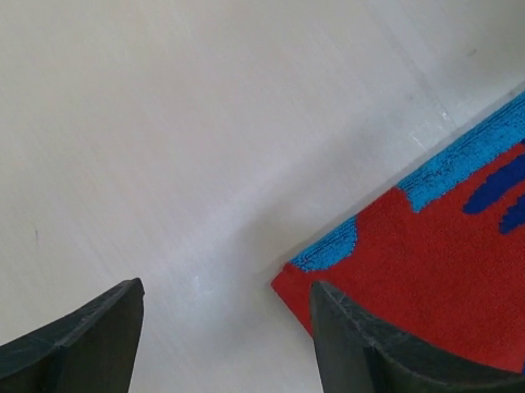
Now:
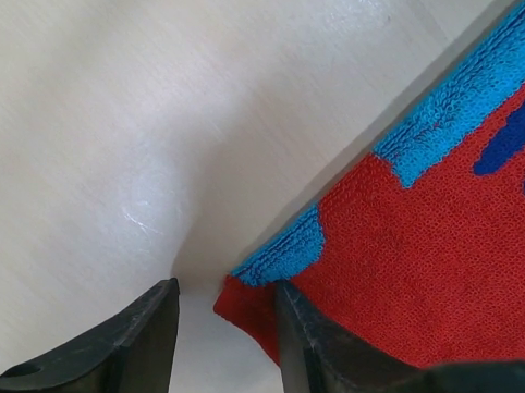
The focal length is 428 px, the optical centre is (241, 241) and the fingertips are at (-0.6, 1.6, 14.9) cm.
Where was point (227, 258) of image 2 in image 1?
[287, 244]
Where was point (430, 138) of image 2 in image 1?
[433, 180]
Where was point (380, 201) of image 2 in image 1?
[397, 218]
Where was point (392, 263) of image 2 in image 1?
[400, 266]
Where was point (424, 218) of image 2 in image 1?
[426, 237]
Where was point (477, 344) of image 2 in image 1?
[461, 342]
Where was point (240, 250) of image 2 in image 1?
[297, 242]
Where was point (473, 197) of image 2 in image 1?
[462, 228]
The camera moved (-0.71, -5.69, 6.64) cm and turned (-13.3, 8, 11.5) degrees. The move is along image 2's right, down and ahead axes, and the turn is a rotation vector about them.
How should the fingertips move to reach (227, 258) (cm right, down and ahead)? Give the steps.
Match in image 1: (287, 244)
Lens distortion: small
Corrected for the turn = (287, 244) rotated by (13.3, -8, -11.5) degrees = (217, 140)
Parallax in y = 140 - 258 = -118 px
Pixels from centre = 140 - 241 = -101 px
Depth = (focal length × move down - pixels from centre × move ahead) / parallax = (428 × (-5.69) - (-101) × 6.64) / (-118) = (-2435.32 - (-670.64)) / (-118) = -1764.68 / (-118) = 15.0 cm
Right of the camera = (x - centre x) × depth / focal length = (227 - 241) × 15.0 / 428 = -0.5 cm
Down from the camera = (y - centre y) × depth / focal length = (258 - 241) × 15.0 / 428 = 0.6 cm
From the fingertips = (right, down, depth) - fingertips = (-0.5, 0.6, 15.0) - (-0.6, 1.6, 14.9) = (0.1, -1.0, 0.1) cm
Between the fingers? maybe
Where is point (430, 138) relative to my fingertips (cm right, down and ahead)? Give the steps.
Match in image 1: (433, 180)
Lens distortion: small
Corrected for the turn = (433, 180) rotated by (13.3, -8, -11.5) degrees = (350, 47)
Parallax in y = 47 - 138 = -91 px
Pixels from centre = 47 - 241 = -194 px
Depth = (focal length × move down - pixels from centre × move ahead) / parallax = (428 × (-5.69) - (-194) × 6.64) / (-91) = (-2435.32 - (-1288.16)) / (-91) = -1147.16 / (-91) = 12.6 cm
Right of the camera = (x - centre x) × depth / focal length = (430 - 241) × 12.6 / 428 = 5.6 cm
Down from the camera = (y - centre y) × depth / focal length = (138 - 241) × 12.6 / 428 = -3.0 cm
From the fingertips = (right, down, depth) - fingertips = (5.6, -3.0, 12.6) - (-0.6, 1.6, 14.9) = (6.2, -4.6, -2.3) cm
Between the fingers? no
